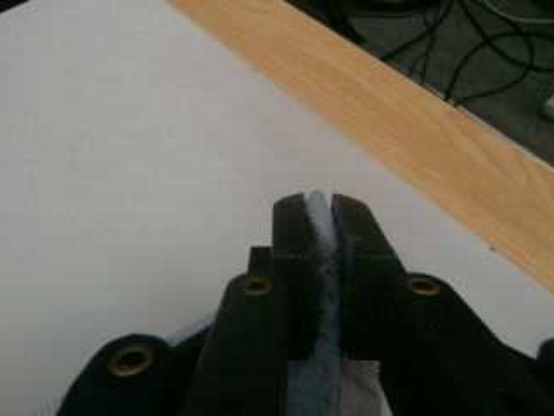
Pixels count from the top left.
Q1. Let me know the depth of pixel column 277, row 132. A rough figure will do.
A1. ~25 cm

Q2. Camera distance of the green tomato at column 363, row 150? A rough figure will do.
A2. I'd need a view that shows the green tomato, and this one doesn't.

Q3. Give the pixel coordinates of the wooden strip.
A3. column 468, row 163

